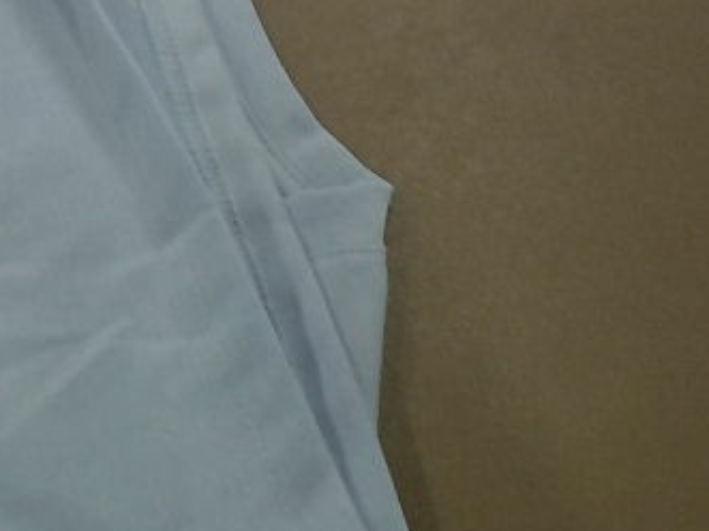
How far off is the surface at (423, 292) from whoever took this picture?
25.6 centimetres
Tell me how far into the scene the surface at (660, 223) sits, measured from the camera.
26.7 centimetres
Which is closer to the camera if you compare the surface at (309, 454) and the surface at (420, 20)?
the surface at (309, 454)
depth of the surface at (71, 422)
23.4 centimetres
